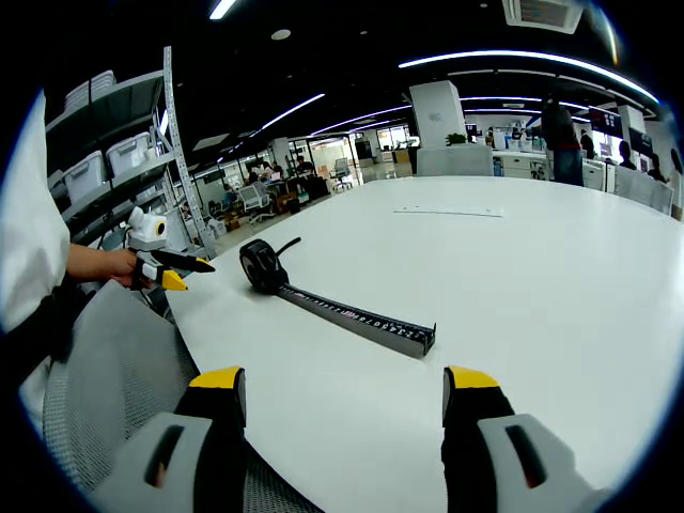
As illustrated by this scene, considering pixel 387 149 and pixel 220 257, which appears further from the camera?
pixel 387 149

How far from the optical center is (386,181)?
116.2 cm

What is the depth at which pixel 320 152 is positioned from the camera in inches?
206.82

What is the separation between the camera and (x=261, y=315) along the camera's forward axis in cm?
31.2

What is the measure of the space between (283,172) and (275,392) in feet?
19.424

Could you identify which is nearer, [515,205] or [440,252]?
[440,252]

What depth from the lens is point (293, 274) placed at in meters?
0.410

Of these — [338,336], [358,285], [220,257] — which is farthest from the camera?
[220,257]

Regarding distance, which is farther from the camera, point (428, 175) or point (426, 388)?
point (428, 175)

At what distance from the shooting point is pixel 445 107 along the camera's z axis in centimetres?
374.5

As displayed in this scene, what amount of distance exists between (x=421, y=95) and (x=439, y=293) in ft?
18.163

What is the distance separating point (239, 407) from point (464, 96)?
6.523 metres

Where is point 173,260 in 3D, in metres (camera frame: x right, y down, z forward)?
(-0.342, -0.009, 0.354)

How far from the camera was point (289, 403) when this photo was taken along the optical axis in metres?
0.174

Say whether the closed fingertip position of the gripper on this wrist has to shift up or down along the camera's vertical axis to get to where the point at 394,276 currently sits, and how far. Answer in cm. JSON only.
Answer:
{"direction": "up", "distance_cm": 4.5}

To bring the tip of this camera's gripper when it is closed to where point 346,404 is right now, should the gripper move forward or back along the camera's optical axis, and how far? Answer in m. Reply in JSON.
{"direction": "forward", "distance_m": 0.039}

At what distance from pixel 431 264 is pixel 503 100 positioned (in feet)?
21.827

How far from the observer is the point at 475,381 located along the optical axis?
111mm

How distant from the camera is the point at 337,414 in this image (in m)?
0.157

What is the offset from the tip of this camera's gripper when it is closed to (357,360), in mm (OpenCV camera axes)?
(7, 32, 81)

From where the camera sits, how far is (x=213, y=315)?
34.0 cm

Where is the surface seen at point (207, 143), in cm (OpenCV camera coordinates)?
(-344.0, -301.8, 427.0)

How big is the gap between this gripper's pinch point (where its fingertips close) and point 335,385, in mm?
78

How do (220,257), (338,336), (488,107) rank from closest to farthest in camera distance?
(338,336), (220,257), (488,107)

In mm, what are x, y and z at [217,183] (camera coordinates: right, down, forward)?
(-3360, -2133, 4959)

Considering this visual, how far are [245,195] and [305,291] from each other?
15.545 feet

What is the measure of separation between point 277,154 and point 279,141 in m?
0.384
